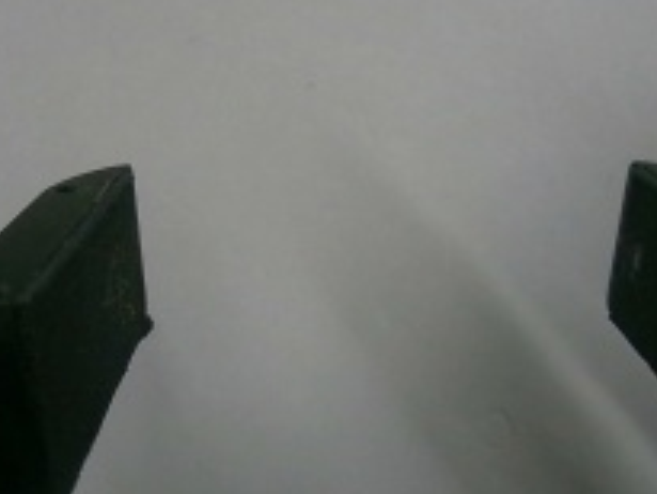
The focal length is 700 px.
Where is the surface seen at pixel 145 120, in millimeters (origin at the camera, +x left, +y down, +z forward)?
(46, -32, 175)

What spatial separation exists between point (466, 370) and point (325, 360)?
28mm

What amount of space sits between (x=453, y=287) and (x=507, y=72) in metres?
0.054

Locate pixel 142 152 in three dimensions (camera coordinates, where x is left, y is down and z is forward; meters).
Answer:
(0.046, -0.024, 0.171)

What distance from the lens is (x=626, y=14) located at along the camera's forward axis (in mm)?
159

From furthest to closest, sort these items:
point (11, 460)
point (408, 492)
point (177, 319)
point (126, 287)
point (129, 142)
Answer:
point (129, 142), point (177, 319), point (408, 492), point (126, 287), point (11, 460)

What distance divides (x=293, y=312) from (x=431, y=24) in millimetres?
79

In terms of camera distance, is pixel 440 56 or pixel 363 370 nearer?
pixel 363 370

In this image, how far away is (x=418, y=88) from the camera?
16.2cm

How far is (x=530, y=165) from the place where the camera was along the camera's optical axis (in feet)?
0.488

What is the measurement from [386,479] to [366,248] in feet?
0.154

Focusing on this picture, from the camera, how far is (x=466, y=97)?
0.159 metres

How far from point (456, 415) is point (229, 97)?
0.307 feet

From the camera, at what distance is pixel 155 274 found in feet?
0.517

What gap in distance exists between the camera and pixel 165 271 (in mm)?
157

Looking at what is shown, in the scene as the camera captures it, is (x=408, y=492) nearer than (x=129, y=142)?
Yes

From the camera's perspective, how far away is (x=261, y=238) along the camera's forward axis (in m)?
0.155

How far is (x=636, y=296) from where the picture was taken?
3.98 inches

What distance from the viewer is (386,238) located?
0.149 m

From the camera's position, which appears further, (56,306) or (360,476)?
(360,476)

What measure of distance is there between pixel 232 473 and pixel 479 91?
0.322 feet

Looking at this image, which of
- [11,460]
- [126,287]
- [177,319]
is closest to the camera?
[11,460]

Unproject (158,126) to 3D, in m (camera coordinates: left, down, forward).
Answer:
(0.042, -0.030, 0.173)
